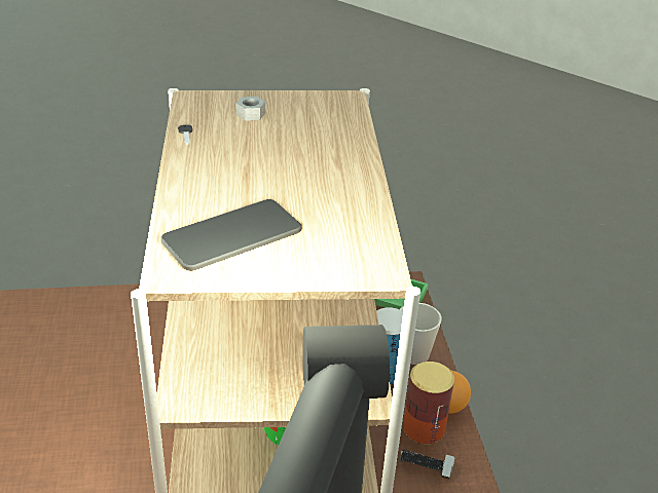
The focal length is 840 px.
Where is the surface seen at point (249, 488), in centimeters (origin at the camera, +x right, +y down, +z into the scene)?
(-11.6, 35.3, 122.4)

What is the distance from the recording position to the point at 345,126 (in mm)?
1248

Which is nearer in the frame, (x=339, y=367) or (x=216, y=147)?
(x=339, y=367)

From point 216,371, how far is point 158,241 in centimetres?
21.9

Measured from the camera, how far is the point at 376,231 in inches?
40.70

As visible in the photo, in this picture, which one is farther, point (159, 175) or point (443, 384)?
point (443, 384)

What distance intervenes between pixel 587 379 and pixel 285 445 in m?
1.81

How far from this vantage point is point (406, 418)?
1.32m

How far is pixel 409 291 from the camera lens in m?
0.94

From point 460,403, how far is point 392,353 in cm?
13.2

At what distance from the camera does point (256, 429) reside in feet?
4.31

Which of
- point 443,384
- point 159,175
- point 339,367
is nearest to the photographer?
point 339,367

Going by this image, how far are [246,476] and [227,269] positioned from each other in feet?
1.38

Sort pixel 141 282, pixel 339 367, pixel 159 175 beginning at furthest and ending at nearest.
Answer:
pixel 159 175 → pixel 141 282 → pixel 339 367

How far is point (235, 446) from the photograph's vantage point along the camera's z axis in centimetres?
128.5

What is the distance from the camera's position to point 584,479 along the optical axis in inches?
83.89

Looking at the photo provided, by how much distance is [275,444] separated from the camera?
1.29 metres

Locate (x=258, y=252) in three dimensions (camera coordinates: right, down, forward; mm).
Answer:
(-83, 7, 989)

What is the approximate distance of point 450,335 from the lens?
100.00 inches

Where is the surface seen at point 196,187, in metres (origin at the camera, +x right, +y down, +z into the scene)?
(-0.173, -0.078, 1.097)

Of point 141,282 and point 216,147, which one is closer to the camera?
point 141,282

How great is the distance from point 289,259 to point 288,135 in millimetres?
299

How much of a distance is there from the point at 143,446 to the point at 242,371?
27.8 cm
